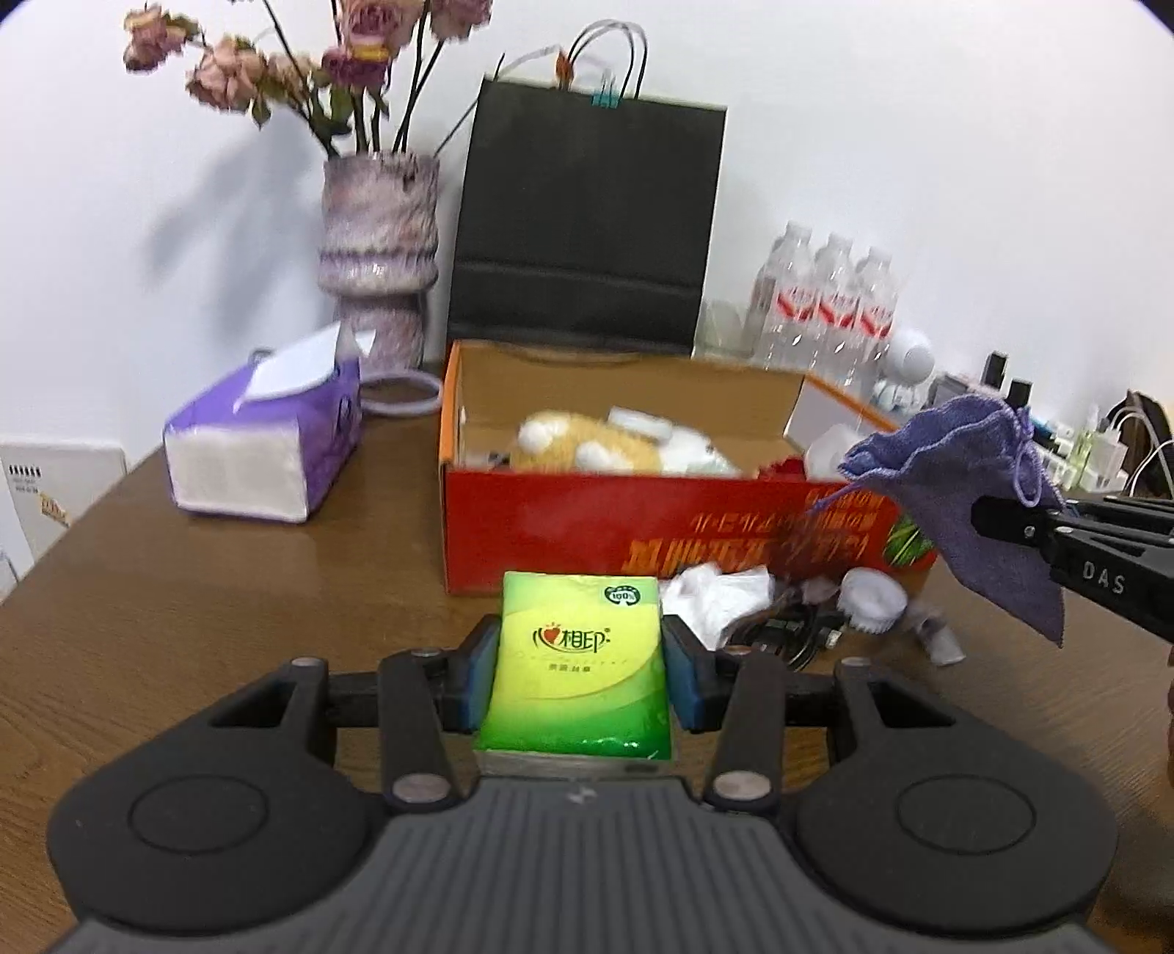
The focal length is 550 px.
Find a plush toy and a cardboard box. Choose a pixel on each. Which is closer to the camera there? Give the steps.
Plush toy: at (633, 442), depth ≈ 31.2 cm
Cardboard box: at (503, 518), depth ≈ 24.3 cm
Depths: 24.3 < 31.2
Closer to the camera: cardboard box
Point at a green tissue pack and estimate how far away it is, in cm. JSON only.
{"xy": [580, 693], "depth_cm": 12.3}
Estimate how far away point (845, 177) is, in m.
0.563
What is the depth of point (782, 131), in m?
0.535
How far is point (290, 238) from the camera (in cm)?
55.5
